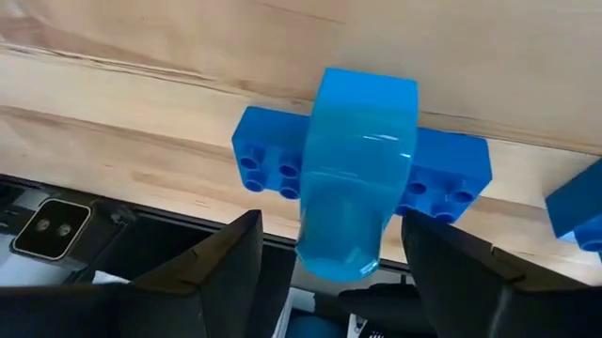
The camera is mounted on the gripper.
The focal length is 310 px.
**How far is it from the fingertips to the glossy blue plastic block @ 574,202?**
93 mm.

